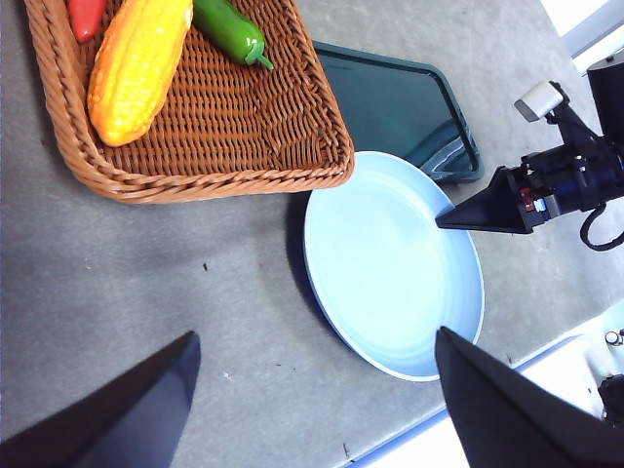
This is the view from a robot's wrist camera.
Relative to the gripper's current aim, how far over and up or down is the dark tray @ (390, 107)? In cm, please. Tell me briefly.
About 7.8 centimeters to the right and 3.1 centimeters up.
Relative to the gripper's current aim, how far over and up or down is the corn? In cm, please. Tell me briefly.
About 11.2 centimeters to the left and 7.3 centimeters up.
Relative to the gripper's current aim, how far over and up or down is the basket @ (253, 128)? In cm, please. Tell me briefly.
About 5.5 centimeters to the left and 2.6 centimeters up.
Relative to the gripper's current aim, how far over and up or down is the green pepper? In cm, please. Tell me briefly.
About 6.8 centimeters to the left and 9.8 centimeters up.
In the direction the gripper is pointing, how far off is the corn? In cm, please. Tell me briefly.
18.4 centimeters more.
How far must the jaws travel forward to reach the level of the dark tray? In cm, please. Tell me briefly.
Around 40.8 centimeters to go.
how much further does the gripper need to advance to be level with the green pepper
In cm, please. Tell me briefly.
About 27.3 centimeters.
How much further along its pointing direction must the tool tip go to reach the level of the basket? In cm, please. Tell me briefly.
Approximately 26.1 centimeters.
